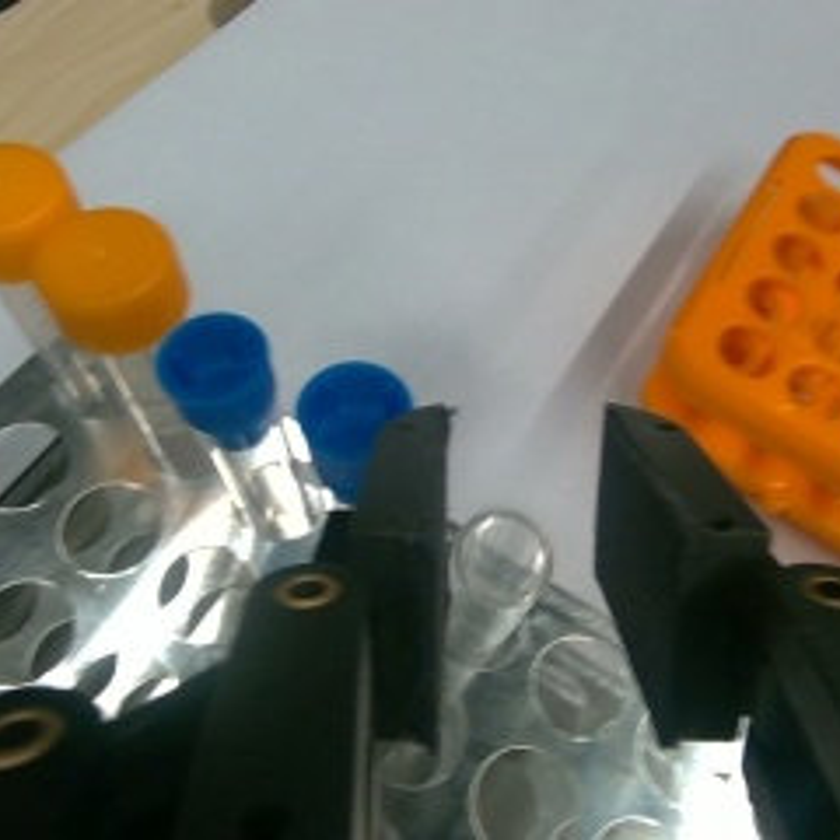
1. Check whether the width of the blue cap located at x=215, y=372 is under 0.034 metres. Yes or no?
Yes
